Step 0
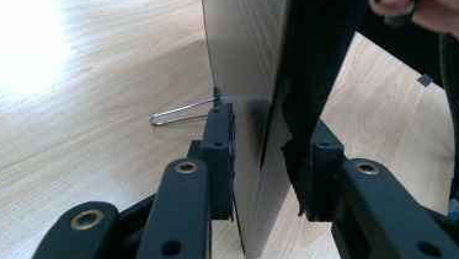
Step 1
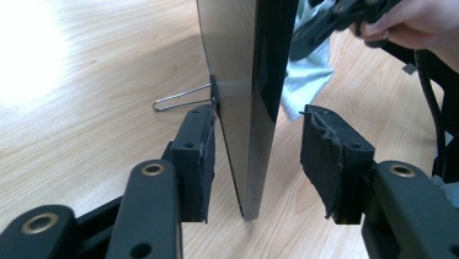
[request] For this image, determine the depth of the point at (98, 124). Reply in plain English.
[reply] Looks like 0.262 m.
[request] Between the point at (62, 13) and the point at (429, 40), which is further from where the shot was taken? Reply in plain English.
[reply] Probably the point at (62, 13).
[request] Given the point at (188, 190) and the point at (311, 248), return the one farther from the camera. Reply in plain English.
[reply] The point at (311, 248), I'd say.
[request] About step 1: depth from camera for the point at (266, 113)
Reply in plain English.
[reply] Looks like 0.089 m.
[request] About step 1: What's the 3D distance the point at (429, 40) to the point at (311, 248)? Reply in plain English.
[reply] That's roughly 0.235 m.
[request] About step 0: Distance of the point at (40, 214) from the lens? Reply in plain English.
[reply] The depth is 0.196 m.
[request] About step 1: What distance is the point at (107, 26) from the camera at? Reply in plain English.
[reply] I'd estimate 0.356 m.
